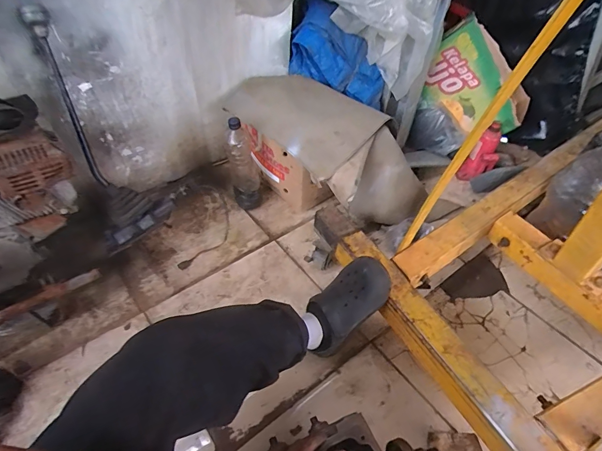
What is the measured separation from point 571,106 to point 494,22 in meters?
0.404

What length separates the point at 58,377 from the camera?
79.2 cm

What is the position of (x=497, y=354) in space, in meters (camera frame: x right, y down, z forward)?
(0.474, 0.311, 0.880)

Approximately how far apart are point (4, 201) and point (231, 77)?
0.715 meters

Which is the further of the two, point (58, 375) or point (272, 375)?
point (58, 375)

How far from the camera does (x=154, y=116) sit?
3.504 ft

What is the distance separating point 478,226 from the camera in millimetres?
937

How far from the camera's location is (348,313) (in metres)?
0.778

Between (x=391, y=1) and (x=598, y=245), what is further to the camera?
(x=391, y=1)

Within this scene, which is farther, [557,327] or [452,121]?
[452,121]

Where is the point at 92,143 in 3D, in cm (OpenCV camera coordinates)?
(-58.9, -23.1, 102.7)

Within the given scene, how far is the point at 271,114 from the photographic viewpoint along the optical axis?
999mm

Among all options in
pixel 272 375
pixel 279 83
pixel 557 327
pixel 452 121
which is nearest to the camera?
pixel 272 375

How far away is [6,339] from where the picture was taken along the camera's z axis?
839 millimetres

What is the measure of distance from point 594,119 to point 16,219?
1.885 m

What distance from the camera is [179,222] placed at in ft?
3.662

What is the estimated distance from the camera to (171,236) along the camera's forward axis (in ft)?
3.554

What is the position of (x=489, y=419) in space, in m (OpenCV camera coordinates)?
(0.327, 0.337, 0.632)

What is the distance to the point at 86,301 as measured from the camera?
0.927 meters

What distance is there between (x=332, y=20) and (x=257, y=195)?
576mm

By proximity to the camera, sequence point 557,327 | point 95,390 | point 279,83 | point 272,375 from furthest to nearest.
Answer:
point 279,83, point 557,327, point 272,375, point 95,390

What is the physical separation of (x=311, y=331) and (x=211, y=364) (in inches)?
12.74

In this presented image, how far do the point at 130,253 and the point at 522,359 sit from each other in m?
1.049
